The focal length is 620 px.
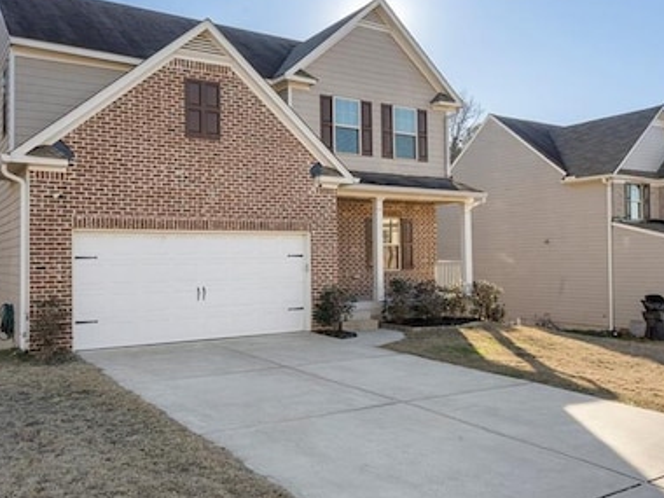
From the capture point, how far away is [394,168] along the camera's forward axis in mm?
16851

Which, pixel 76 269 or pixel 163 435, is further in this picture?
pixel 76 269

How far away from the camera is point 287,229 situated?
1255 cm

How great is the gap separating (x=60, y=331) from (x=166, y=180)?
3.10 m

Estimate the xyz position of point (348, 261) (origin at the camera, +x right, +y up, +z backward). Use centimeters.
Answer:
(43, -30, -1624)

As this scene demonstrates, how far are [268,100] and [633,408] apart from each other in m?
8.38

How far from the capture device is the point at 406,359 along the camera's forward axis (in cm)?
1028

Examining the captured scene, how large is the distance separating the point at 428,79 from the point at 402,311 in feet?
23.1

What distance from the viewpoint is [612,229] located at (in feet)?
70.4

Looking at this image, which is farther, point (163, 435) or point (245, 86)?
point (245, 86)

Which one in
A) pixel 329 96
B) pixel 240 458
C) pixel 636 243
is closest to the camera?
pixel 240 458

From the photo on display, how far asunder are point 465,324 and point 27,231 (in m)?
9.41

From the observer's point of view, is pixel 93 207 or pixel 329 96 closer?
pixel 93 207

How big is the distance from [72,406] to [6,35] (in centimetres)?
935

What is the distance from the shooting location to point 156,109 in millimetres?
10903

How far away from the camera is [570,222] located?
22.6 m

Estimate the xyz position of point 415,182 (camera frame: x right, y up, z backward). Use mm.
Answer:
(2190, 1775, -16368)

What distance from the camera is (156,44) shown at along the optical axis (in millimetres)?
14646

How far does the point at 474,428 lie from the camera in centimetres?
630

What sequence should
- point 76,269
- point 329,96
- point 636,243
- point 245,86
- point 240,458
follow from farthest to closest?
point 636,243
point 329,96
point 245,86
point 76,269
point 240,458

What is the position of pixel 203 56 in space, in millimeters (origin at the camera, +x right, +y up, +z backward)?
(-2434, 3646, -11409)

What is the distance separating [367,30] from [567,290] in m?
12.2

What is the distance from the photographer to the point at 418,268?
17.5 meters
